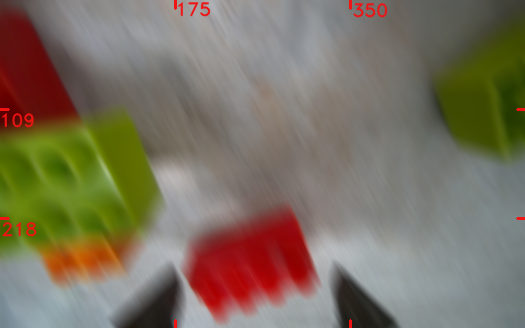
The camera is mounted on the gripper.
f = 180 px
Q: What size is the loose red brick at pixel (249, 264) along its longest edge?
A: 59 millimeters
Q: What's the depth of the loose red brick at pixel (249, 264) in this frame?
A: 92 millimeters
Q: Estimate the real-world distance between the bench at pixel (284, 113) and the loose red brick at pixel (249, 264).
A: 69 millimeters
